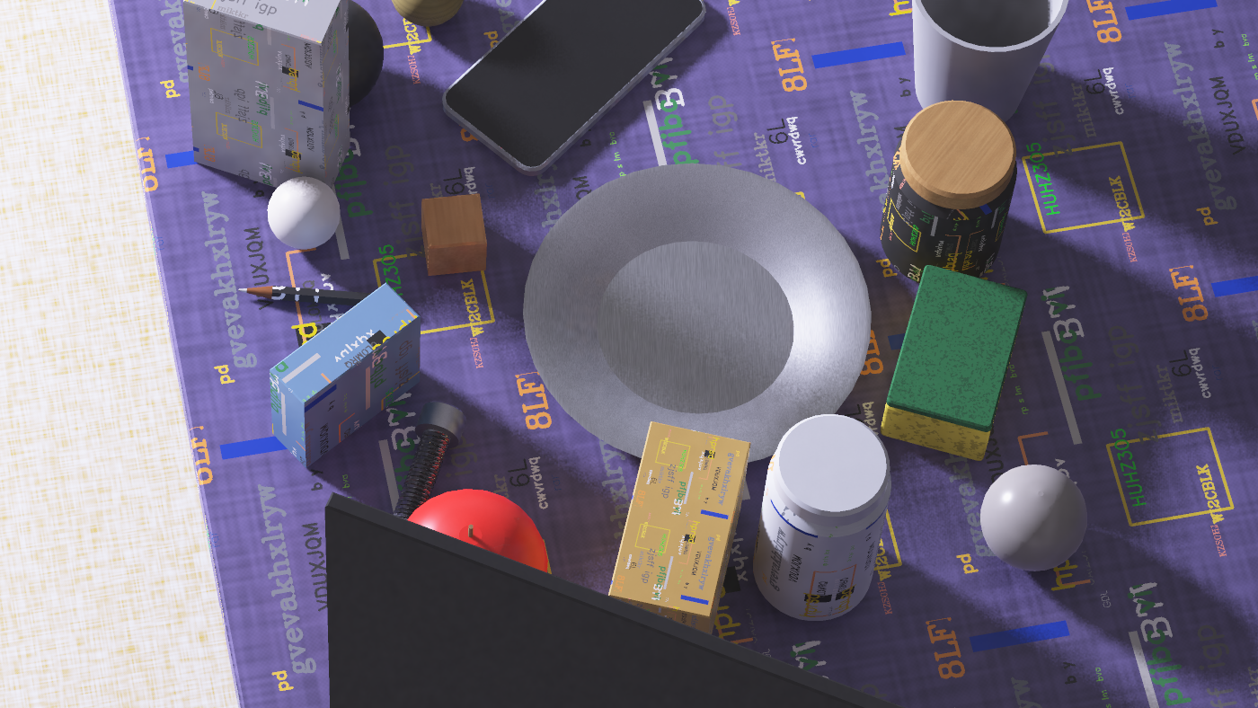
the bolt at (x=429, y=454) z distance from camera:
2.37 metres
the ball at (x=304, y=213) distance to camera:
2.42 metres
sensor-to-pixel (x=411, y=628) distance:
1.93 metres
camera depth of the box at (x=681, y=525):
2.29 metres
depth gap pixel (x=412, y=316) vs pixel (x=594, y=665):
0.46 metres
